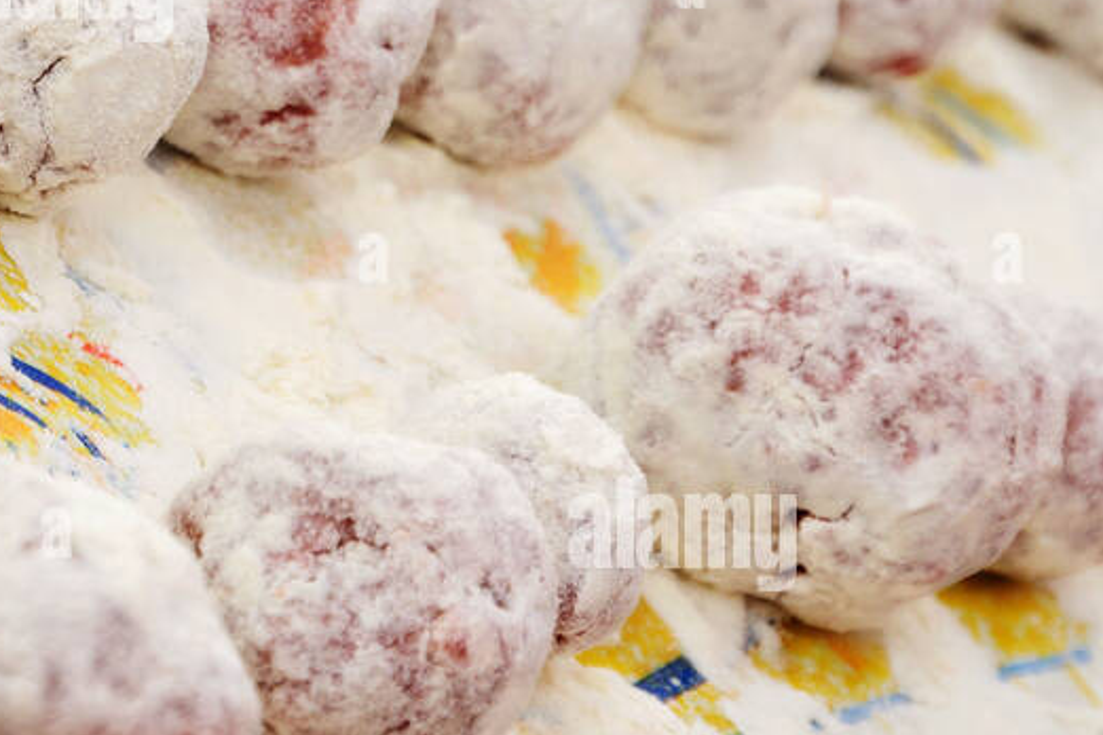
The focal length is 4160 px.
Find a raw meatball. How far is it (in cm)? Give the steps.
Pixel: (827, 398)
Edges: (628, 267), (1019, 524)
Apparent size = √((1019 - 628)² + (524 - 267)²) = 468 px
Actual size ≈ 4.9 cm
Depth = focal length × actual size / apparent size = 4160 × 4.9 / 468 = 43.6 cm
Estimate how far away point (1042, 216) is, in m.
0.529
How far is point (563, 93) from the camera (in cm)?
46.6
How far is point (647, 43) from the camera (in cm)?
48.7
